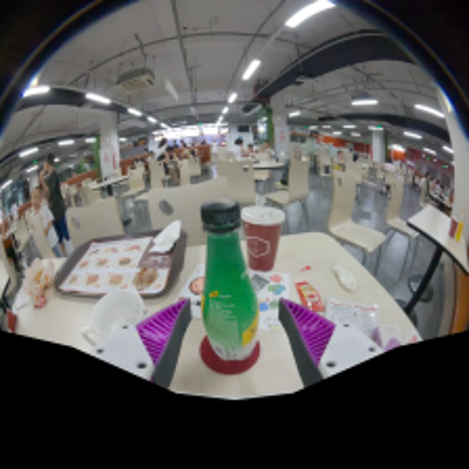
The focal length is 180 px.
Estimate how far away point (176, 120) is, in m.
6.332
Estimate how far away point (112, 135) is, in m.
4.414
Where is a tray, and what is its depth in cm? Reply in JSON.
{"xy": [116, 266], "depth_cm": 40.4}
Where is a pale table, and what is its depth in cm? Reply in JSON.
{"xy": [315, 262], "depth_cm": 41.3}
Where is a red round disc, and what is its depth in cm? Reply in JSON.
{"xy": [229, 367], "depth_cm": 20.2}
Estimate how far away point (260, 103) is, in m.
5.494
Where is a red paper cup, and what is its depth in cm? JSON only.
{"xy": [262, 235], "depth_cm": 35.0}
